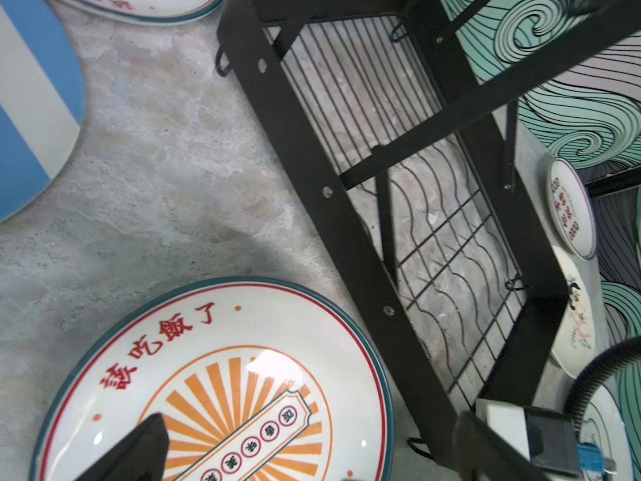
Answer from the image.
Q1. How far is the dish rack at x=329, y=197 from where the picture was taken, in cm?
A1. Approximately 22.0 centimeters

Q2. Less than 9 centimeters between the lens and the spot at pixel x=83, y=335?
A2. No

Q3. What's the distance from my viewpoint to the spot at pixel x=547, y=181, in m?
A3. Approximately 0.579 meters

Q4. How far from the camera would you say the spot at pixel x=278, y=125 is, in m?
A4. Approximately 0.229 meters

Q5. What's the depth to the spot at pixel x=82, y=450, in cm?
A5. Approximately 13.8 centimeters

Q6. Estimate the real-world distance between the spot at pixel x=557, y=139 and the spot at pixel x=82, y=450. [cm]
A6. Approximately 91.4 centimeters

